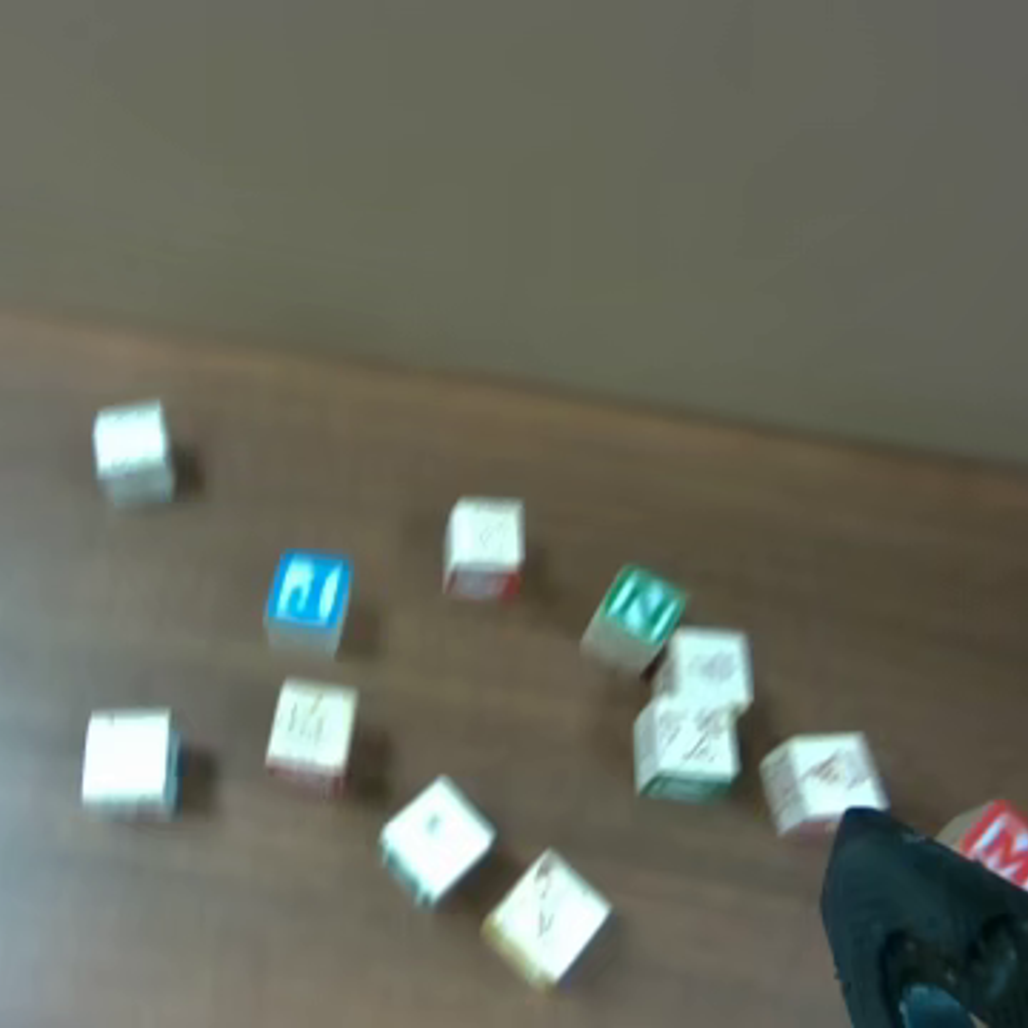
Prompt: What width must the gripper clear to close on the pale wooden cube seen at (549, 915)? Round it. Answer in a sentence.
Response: That'd be about 4 cm.

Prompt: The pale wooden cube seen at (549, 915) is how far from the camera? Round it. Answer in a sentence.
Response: It's about 32 cm away.

